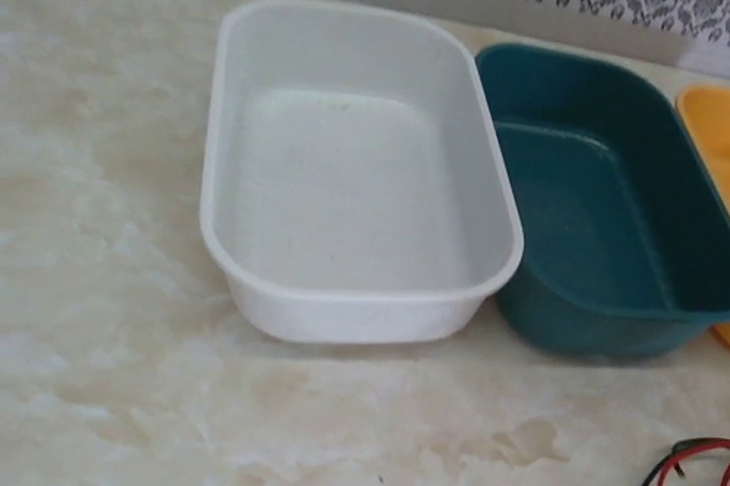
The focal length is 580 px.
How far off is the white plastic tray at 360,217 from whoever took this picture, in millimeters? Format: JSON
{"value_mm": 375}
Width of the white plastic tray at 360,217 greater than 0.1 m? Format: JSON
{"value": true}
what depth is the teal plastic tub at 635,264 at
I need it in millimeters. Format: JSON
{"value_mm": 425}
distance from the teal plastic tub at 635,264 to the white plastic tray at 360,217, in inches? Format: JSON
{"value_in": 8.0}
